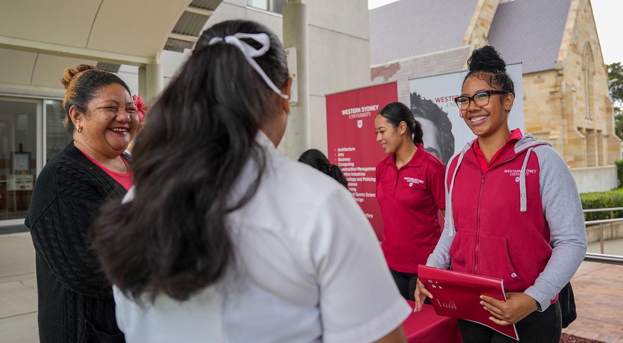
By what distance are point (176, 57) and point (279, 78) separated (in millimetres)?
10086

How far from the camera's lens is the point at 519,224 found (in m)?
1.88

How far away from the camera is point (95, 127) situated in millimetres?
2018

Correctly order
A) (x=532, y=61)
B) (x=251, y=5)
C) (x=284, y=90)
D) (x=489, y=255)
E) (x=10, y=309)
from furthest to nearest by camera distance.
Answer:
(x=532, y=61) → (x=251, y=5) → (x=10, y=309) → (x=489, y=255) → (x=284, y=90)

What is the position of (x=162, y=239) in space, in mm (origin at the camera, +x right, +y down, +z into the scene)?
(-271, 125, 791)

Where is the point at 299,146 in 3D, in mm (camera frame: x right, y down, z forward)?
(-213, -431, 7578)

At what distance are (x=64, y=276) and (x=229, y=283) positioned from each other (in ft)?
3.52

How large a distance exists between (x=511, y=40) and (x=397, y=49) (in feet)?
25.1

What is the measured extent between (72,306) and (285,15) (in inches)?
255

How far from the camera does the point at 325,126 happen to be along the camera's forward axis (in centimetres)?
1275

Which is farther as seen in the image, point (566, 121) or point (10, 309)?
point (566, 121)

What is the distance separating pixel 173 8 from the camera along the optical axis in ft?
22.4

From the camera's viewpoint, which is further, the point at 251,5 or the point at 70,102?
the point at 251,5

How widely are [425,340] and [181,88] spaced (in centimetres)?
190

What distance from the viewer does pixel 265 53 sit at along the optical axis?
946mm

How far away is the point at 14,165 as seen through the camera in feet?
31.7

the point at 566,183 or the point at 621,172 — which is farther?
the point at 621,172

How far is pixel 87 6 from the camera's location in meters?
6.11

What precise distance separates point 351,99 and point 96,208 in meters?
5.81

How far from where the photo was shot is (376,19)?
114ft

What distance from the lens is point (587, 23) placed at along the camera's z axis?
31.1 m

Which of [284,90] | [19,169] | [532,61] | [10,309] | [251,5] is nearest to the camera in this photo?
[284,90]

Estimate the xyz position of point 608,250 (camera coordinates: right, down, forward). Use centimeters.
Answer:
(683, 182, 998)
